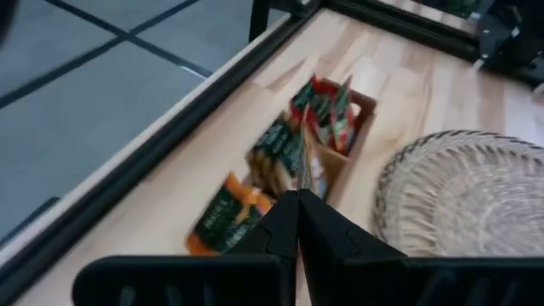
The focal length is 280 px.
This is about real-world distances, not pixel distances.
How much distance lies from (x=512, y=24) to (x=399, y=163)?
1.581ft

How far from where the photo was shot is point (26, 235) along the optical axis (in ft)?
0.68

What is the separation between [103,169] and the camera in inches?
9.93

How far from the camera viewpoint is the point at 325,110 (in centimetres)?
27.1

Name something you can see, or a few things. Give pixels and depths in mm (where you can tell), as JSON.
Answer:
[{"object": "tray", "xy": [365, 102], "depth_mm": 301}, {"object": "held packet", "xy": [303, 161]}]

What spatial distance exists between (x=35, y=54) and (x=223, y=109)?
1.67 m

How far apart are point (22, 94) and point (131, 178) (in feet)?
4.81

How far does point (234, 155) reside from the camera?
30.2 centimetres

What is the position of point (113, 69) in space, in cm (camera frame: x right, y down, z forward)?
(-84.6, -45.7, 144.3)

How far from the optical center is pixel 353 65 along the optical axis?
45.3cm

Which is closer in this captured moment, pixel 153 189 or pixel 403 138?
pixel 153 189

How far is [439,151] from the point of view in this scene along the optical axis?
1.161 feet

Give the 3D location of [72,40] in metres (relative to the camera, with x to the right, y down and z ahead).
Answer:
(-1.134, -0.651, 1.537)

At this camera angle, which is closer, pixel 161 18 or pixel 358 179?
pixel 358 179

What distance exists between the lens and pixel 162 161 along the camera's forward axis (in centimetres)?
28.2

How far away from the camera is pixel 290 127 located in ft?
0.79

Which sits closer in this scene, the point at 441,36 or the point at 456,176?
the point at 456,176

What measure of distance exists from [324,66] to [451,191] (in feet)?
0.83
